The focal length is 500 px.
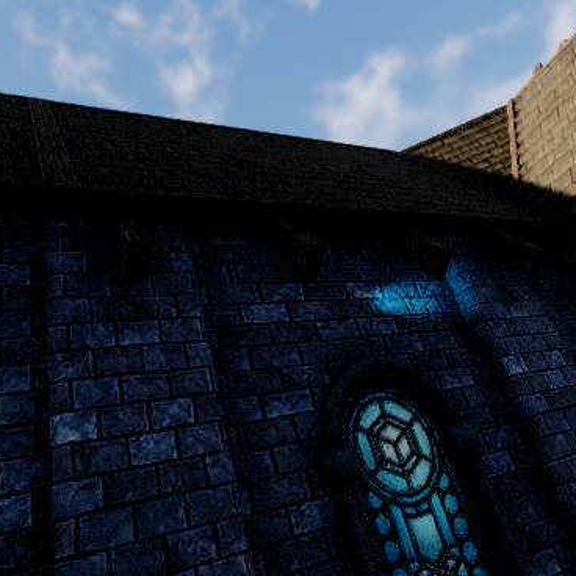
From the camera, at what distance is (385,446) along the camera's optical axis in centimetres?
403

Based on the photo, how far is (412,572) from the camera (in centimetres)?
361

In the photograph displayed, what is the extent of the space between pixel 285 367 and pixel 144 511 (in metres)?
1.49

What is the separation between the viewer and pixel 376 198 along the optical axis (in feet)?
17.1

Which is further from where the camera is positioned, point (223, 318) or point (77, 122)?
point (77, 122)

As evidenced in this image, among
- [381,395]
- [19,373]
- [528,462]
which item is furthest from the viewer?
[528,462]

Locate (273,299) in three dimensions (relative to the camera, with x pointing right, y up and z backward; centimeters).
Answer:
(-13, -9, -424)

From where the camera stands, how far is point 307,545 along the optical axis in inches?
133

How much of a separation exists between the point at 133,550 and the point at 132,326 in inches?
51.2

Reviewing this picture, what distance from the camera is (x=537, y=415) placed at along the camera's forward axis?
4.58 metres

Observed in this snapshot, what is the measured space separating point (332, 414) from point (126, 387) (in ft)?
4.98

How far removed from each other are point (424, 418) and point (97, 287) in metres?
2.84

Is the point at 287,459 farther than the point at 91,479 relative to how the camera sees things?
Yes

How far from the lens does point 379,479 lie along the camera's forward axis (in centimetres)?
386

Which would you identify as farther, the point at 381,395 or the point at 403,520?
the point at 381,395

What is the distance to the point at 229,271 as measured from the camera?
4.20 meters

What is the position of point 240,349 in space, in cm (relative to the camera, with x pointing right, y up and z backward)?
(-37, -46, -387)

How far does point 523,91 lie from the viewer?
27.7 feet

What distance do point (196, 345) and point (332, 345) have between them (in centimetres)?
128

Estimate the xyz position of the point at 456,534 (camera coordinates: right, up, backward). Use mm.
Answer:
(1250, -1822, -3905)

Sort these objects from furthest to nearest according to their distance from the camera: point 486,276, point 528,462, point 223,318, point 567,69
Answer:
point 567,69, point 486,276, point 528,462, point 223,318

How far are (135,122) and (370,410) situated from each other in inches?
182

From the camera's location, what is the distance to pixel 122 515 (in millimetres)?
2801
